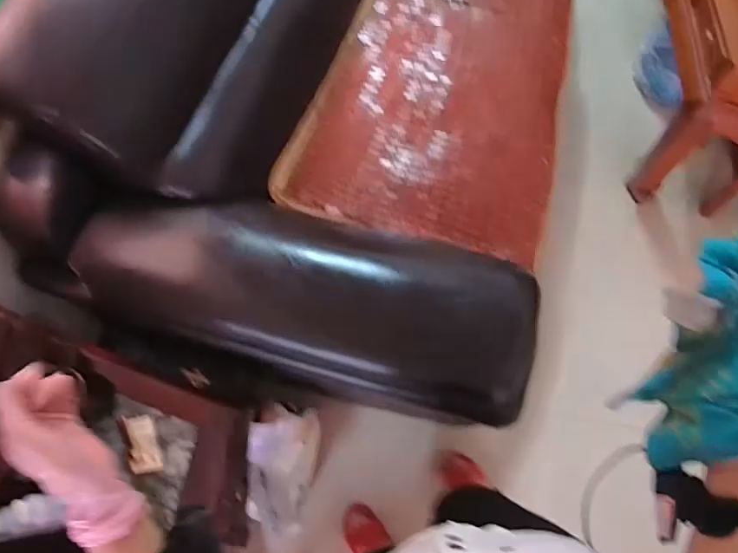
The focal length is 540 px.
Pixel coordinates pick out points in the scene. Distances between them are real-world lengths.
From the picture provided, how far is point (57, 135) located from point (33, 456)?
58.8 centimetres

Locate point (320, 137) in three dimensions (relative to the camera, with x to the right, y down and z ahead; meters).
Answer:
(-0.099, -0.286, 1.074)

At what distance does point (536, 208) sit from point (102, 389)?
0.910 metres

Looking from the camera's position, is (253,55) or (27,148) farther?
(253,55)

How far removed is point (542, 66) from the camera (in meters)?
1.185

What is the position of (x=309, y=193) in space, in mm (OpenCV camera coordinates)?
(-114, -161, 1022)

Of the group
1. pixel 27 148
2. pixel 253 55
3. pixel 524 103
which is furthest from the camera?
pixel 524 103

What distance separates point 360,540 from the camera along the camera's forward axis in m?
1.193

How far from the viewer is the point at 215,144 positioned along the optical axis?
89.3 cm

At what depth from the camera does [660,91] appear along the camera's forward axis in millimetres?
1502

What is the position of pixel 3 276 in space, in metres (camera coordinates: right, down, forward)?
(-0.690, 0.011, 0.844)

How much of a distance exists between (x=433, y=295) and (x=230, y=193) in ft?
1.278

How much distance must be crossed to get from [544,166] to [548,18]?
0.471 metres

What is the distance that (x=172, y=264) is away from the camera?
797 mm

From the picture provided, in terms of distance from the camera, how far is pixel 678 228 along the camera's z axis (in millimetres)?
1468

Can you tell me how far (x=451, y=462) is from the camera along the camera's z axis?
50.43 inches

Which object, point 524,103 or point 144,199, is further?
point 524,103

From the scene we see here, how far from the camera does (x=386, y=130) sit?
1.145m

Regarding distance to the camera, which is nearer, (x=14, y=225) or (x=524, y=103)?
(x=14, y=225)

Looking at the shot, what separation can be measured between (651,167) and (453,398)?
1.012 meters

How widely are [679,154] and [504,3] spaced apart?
63.5cm

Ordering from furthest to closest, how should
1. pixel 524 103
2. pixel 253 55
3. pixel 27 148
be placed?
pixel 524 103 → pixel 253 55 → pixel 27 148

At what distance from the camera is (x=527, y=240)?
104.7cm
